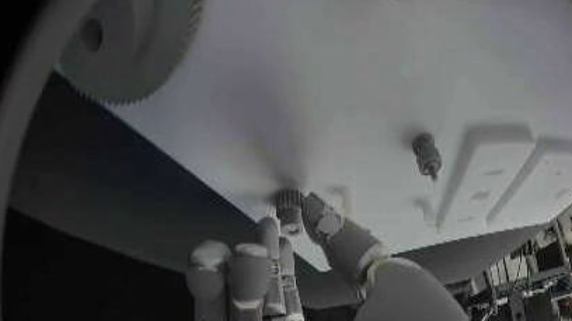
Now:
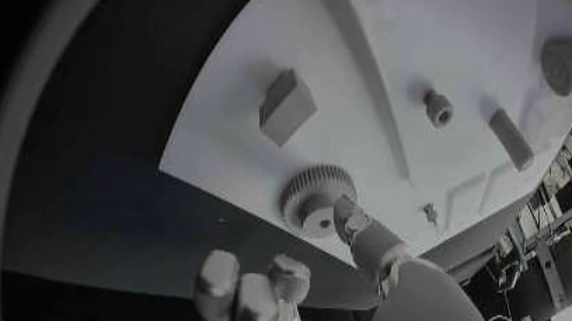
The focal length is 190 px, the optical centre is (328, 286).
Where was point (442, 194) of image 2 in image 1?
[456, 124]
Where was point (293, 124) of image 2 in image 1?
moved
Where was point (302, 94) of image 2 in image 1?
moved
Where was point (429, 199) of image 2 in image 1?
[429, 122]
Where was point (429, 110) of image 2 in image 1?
moved
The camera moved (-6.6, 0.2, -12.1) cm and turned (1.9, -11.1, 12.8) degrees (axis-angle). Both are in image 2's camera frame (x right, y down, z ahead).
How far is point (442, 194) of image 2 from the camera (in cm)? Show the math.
Same point in image 1: (456, 124)
Lens distortion: too large to triangulate
Depth by eye ~ 18.5 cm
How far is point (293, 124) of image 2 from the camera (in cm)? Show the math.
Same point in image 1: it moved, so can't triangulate
Depth by eye ~ 6.5 cm
